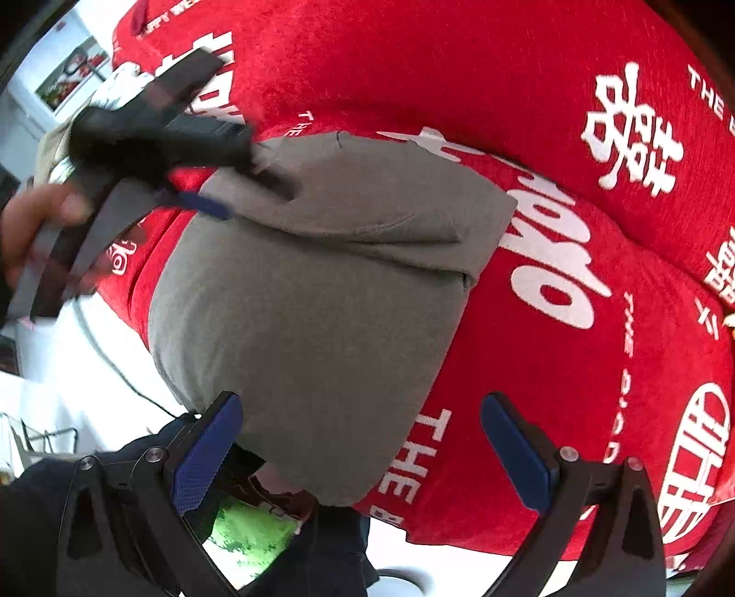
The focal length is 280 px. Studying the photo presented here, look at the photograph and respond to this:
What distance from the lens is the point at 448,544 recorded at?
233 millimetres

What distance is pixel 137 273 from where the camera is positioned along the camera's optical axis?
404mm

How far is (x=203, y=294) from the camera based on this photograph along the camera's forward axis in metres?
0.318

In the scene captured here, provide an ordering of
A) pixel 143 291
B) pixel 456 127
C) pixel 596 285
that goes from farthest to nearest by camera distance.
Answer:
pixel 143 291 > pixel 456 127 > pixel 596 285

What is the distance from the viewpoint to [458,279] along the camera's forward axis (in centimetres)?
26.6

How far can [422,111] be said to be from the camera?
0.325 m

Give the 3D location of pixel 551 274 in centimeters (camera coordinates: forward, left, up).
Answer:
(27.1, -22.0, 4.6)

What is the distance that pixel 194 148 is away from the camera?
101 millimetres

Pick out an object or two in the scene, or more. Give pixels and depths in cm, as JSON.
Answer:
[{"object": "red blanket", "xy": [528, 377], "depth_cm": 23.7}]

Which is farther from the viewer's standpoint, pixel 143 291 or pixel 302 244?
pixel 143 291

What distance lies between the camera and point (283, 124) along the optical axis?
469 millimetres

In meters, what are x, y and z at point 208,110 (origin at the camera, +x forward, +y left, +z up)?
(0.483, 0.373, 0.499)

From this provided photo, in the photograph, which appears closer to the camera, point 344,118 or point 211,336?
point 211,336

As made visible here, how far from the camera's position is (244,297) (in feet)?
0.999

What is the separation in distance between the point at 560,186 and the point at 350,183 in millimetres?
328

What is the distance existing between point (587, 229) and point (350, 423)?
40.5 cm

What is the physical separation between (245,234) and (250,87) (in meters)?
0.351

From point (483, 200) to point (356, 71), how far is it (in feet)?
0.878
